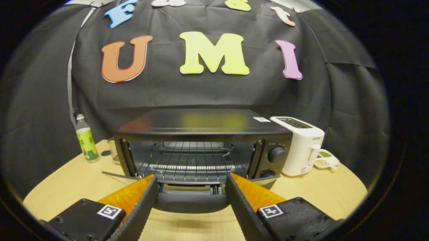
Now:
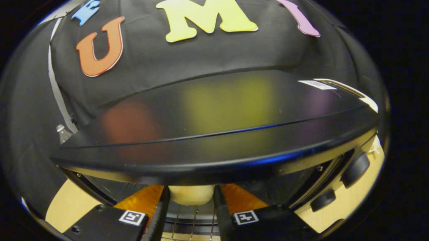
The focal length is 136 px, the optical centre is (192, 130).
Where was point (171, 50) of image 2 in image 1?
[181, 79]
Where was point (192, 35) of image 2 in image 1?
[199, 72]
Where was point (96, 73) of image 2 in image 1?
[114, 80]
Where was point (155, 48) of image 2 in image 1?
[169, 74]
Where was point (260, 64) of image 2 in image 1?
[242, 101]
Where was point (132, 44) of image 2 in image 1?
[152, 64]
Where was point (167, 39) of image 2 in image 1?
[180, 70]
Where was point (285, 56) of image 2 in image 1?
[263, 97]
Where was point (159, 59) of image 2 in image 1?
[170, 84]
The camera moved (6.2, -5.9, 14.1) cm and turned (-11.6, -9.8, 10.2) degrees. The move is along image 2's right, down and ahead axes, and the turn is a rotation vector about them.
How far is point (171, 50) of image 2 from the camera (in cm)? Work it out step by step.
Same point in image 1: (181, 79)
Lens distortion: too large to triangulate
Estimated depth ~ 38.6 cm
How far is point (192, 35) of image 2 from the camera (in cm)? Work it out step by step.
Same point in image 1: (199, 72)
Lens distortion: too large to triangulate
Estimated depth ~ 35.4 cm
